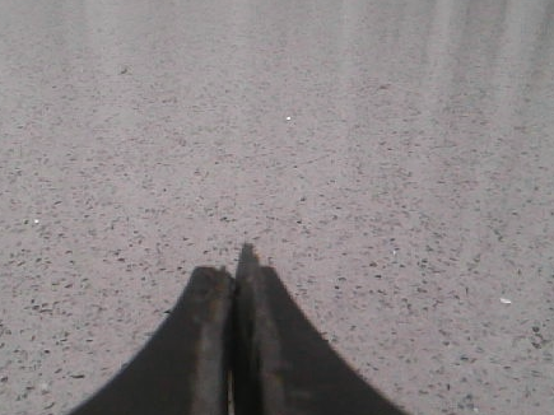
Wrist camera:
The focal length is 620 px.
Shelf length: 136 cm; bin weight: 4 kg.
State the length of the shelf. The shelf is 136 cm long.
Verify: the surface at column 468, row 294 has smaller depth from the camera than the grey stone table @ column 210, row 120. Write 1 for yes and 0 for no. 1
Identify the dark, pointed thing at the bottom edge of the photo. It appears to be the gripper's own closed fingers.
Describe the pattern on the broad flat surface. fine dark speckles
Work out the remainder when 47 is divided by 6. 5
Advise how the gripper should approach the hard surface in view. slowly, without scraping it
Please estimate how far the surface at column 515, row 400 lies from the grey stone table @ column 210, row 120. 8.9 in.
